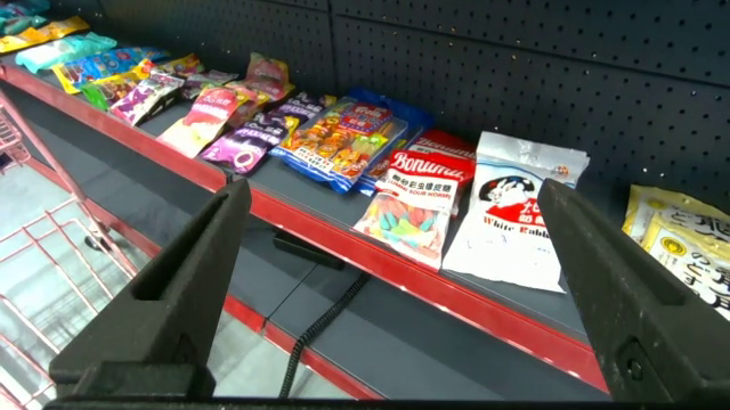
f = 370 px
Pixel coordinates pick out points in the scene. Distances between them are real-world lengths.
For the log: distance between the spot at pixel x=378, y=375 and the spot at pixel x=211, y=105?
63.8 centimetres
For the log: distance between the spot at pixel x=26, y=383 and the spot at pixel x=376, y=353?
87.0 centimetres
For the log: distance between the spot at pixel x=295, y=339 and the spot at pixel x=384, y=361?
20.2 centimetres
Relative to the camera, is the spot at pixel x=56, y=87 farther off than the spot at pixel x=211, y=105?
Yes
